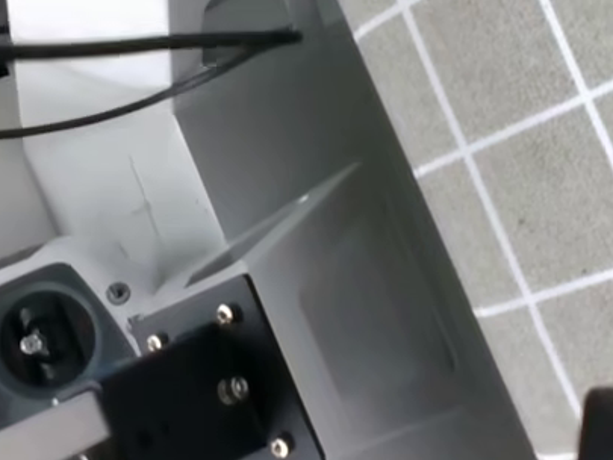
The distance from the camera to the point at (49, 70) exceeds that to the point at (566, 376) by 10.8 centimetres.
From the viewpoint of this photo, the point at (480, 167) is 28.9 centimetres away.
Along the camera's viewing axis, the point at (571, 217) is 27.5 centimetres out.
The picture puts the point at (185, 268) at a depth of 37.1 centimetres.
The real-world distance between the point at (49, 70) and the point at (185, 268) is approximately 10.7 centimetres.
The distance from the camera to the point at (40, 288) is 33.5 centimetres.
